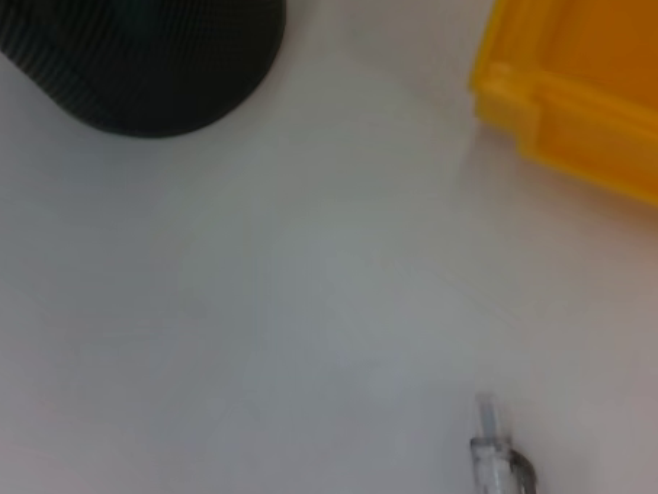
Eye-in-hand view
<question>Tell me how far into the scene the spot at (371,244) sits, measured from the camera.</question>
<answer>250 mm</answer>
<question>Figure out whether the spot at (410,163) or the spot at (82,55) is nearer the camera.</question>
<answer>The spot at (82,55)</answer>
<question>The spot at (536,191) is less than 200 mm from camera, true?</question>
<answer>No</answer>
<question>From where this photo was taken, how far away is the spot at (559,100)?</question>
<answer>193 mm</answer>
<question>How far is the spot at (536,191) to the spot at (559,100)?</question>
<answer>59 mm</answer>
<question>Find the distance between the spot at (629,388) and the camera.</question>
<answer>236 mm</answer>
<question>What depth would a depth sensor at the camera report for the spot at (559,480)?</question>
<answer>233 mm</answer>
